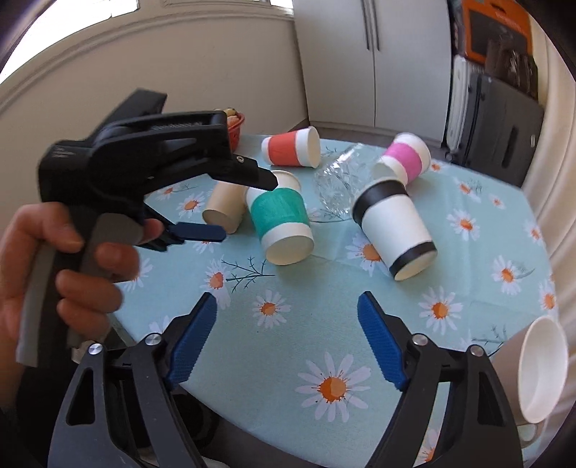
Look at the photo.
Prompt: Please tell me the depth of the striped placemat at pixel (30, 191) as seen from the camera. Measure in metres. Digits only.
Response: No striped placemat in this image

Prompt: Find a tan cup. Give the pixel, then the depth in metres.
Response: (221, 207), 0.264 m

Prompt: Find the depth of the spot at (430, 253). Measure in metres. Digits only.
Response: 0.175

